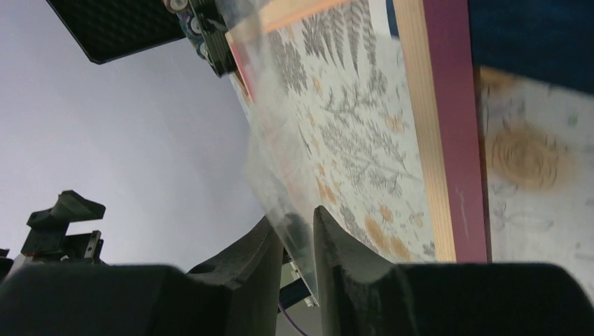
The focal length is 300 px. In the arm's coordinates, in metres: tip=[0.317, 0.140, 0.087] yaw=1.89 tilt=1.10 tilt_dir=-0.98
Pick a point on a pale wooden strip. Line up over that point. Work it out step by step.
Pale wooden strip: pixel (436, 187)
Spot straight below the gripper: (434, 140)
Offset right in the picture ≈ 0.024 m
Offset up in the picture ≈ 0.009 m, after correcting for the viewing angle (in raw pixels, the point is below the landing spot)
Picture right, in the arm's axes = (cos(yaw), sin(yaw)) = (cos(1.89), sin(1.89)) = (-0.314, 0.949)
Picture up, in the arm's axes = (-sin(yaw), cos(yaw)) = (-0.949, -0.314)
Move = offset right · picture right + offset up · picture up = 0.024 · (-0.314, 0.949) + 0.009 · (-0.949, -0.314) = (-0.016, 0.020) m
Goal = tip + move = (0.317, 0.140) + (-0.016, 0.020) = (0.301, 0.160) m
Length of the move = √((-0.016)² + 0.020²) = 0.026 m
Lined up to begin with (within 0.02 m)? 0.026 ≥ 0.02, so no
